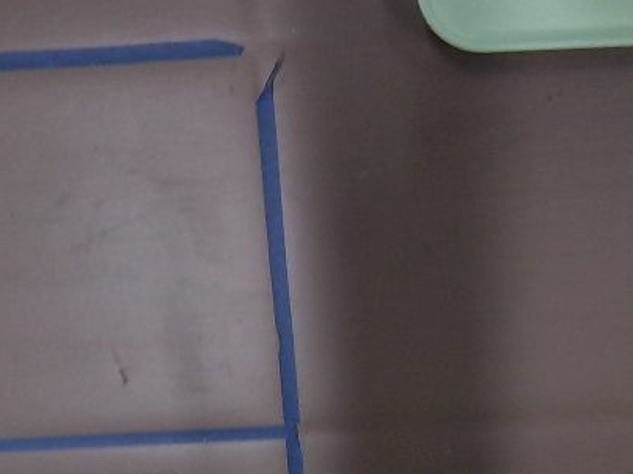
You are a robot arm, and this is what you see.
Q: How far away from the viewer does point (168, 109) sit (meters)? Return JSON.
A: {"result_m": 0.412}
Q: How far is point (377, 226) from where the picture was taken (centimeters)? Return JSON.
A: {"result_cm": 42.9}
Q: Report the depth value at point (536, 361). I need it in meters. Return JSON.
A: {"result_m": 0.449}
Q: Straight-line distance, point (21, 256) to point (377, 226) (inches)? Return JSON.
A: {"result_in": 8.3}
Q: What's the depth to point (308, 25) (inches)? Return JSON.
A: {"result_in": 15.6}
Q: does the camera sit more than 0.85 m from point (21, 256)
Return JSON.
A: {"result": false}
